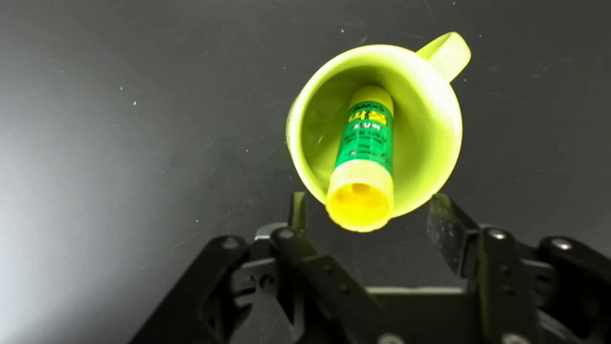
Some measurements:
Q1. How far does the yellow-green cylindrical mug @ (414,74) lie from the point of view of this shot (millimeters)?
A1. Approximately 179 mm.

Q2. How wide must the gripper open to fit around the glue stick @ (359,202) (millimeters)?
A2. Close to 28 mm.

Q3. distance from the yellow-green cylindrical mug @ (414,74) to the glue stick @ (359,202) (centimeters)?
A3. roughly 7 cm

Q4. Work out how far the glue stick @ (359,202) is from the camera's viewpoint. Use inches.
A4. Depth: 6 in.

